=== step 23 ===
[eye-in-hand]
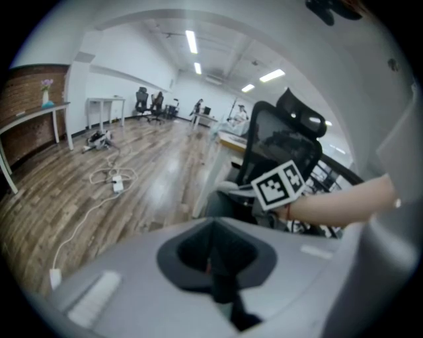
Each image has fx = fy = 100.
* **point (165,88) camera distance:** 392.8 centimeters
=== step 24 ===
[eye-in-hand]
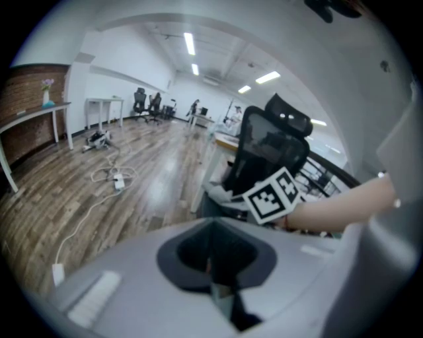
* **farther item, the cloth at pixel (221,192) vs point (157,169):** Point (157,169)
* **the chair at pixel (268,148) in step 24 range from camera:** 51.5 centimeters
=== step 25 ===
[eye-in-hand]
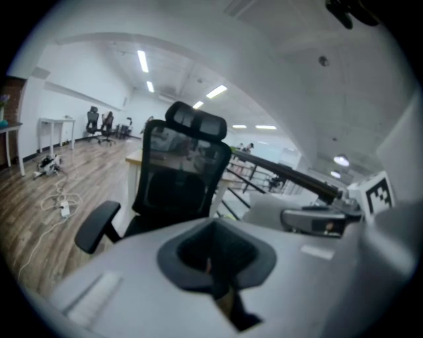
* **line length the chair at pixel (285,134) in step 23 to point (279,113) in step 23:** 10.8 centimeters
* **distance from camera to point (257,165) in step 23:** 44.7 centimeters
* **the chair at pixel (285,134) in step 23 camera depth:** 41.6 centimeters
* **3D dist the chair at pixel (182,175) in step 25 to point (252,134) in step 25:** 637.0 centimeters
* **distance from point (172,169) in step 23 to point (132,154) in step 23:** 71.6 centimeters
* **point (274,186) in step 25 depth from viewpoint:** 388.5 centimeters
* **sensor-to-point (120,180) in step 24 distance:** 84.1 centimeters
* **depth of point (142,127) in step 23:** 240.3 centimeters
